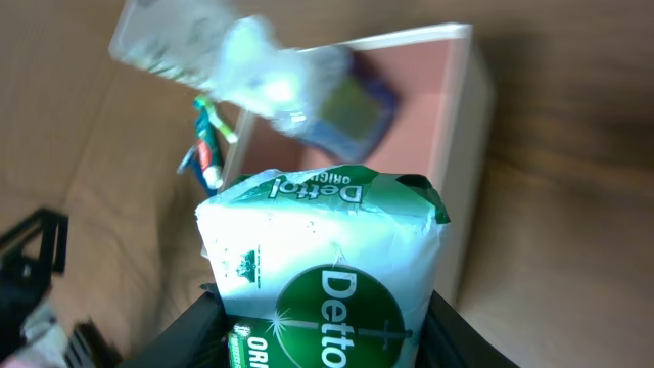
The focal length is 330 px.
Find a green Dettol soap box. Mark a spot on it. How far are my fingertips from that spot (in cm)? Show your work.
Where the fingertips would meet: pixel (323, 304), depth ≈ 9.5 cm
Green Dettol soap box: pixel (321, 236), depth ≈ 6.6 cm
Forward = object depth - fingertip depth = 6.6 - 9.5 = -2.9 cm
Right of the fingertips ≈ 0.0 cm
Down from the fingertips ≈ -2.4 cm
Distance = sqrt(forward^2 + right^2 + down^2) = sqrt((-2.9)^2 + 0.0^2 + (-2.4)^2) = 3.8 cm
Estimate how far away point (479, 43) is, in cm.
28.1
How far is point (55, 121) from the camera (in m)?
0.772
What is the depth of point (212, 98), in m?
0.513
